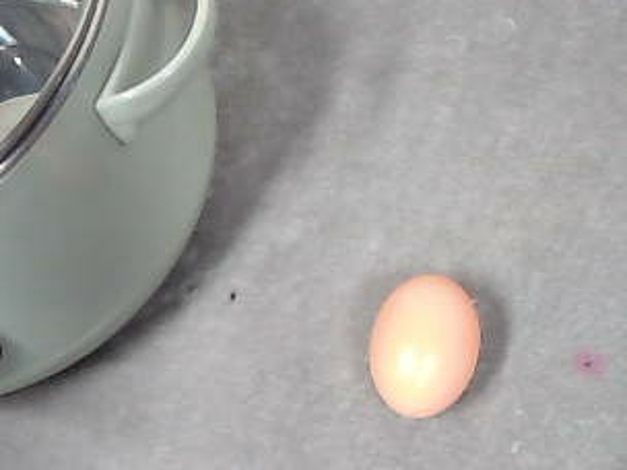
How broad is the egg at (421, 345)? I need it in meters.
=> roughly 0.044 m
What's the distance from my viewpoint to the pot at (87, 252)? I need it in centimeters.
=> roughly 37.2 cm
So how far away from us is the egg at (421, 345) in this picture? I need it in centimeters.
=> roughly 35.7 cm
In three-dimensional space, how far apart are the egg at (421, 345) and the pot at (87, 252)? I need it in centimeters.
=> roughly 13.7 cm
